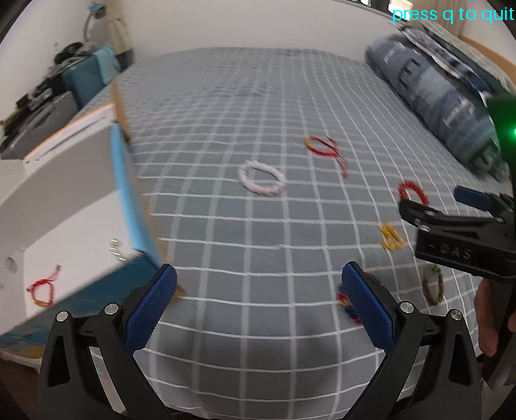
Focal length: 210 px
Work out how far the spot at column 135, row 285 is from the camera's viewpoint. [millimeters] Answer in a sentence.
From the viewpoint of this photo, the spot at column 135, row 285 is 139mm away.
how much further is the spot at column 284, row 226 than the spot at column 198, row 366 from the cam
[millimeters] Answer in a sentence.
Seen from the camera, the spot at column 284, row 226 lies further off than the spot at column 198, row 366 by about 109mm.
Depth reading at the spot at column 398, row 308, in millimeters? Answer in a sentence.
From the lens, the spot at column 398, row 308 is about 61mm away.
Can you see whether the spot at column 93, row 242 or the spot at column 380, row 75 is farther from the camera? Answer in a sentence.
Seen from the camera, of the spot at column 93, row 242 and the spot at column 380, row 75 the further one is the spot at column 380, row 75.
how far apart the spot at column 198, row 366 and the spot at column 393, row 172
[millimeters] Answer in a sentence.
The segment joining the spot at column 198, row 366 and the spot at column 393, row 172 has a length of 456mm.
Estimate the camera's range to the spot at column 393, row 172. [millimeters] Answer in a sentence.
The camera is separated from the spot at column 393, row 172 by 351mm.
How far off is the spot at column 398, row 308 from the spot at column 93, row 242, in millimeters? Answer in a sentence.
The Euclidean distance from the spot at column 93, row 242 to the spot at column 398, row 308 measures 355mm.
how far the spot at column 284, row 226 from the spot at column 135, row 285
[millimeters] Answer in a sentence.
Measured in 3D, the distance from the spot at column 284, row 226 to the spot at column 135, row 285 is 191mm.
